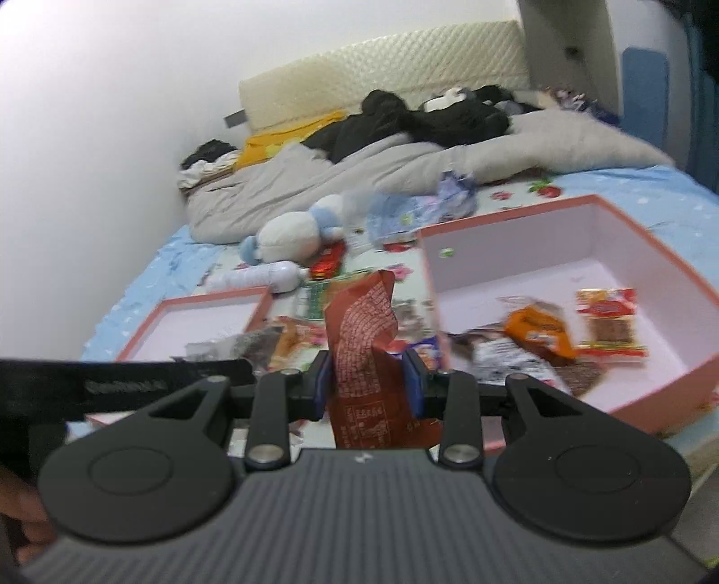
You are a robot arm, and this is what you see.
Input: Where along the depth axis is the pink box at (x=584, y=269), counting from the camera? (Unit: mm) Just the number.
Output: 463
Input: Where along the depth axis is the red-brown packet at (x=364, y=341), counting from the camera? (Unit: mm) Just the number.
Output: 133
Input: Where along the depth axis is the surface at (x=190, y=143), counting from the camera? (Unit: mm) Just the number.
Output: 2000
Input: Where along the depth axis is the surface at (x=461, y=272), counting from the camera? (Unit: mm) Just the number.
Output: 506
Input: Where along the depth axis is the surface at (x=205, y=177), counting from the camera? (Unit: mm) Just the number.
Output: 1824
